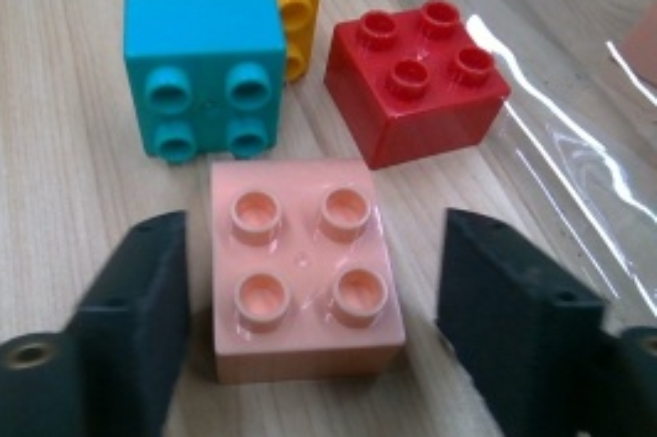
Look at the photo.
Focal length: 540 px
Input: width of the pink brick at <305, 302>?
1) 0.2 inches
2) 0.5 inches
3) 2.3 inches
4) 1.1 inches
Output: 4
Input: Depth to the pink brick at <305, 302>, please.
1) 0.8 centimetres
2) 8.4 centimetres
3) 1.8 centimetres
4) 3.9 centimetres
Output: 2
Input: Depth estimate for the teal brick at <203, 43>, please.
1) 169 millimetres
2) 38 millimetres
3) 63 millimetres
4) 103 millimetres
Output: 4
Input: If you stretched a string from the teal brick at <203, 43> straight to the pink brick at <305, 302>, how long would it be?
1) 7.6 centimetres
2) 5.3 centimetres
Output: 2
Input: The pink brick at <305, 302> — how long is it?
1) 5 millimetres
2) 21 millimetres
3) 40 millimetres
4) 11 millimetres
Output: 3
